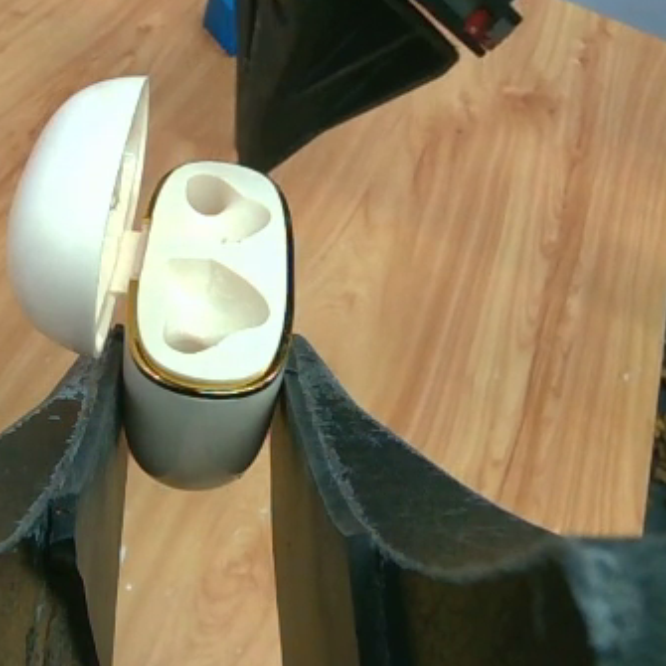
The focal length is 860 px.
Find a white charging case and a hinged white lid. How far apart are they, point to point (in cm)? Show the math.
White charging case: pixel (193, 261), depth ≈ 12.1 cm
Hinged white lid: pixel (76, 195), depth ≈ 11.0 cm
Difference in the image plane ≈ 1.7 cm
Depth difference = 12.1 − 11.0 = 1.1 cm
Distance = √(difference in the image plane² + depth difference²) = √(1.7² + 1.1²) = 2.0 cm
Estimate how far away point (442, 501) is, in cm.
8.2
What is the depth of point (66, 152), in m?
0.11
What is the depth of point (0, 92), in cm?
51.5
